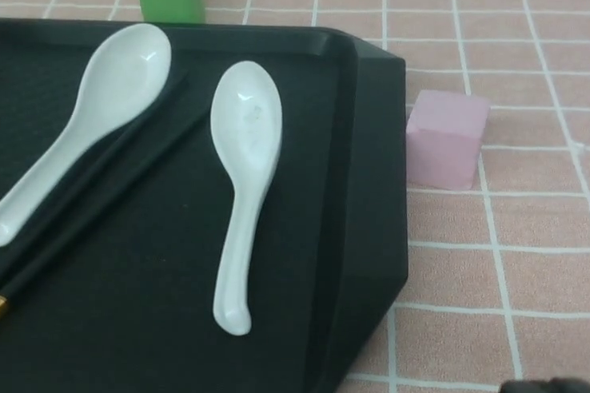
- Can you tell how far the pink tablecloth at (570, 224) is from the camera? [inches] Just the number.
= 13.6
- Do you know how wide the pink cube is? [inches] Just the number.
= 1.4
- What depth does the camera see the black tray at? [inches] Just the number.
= 12.4
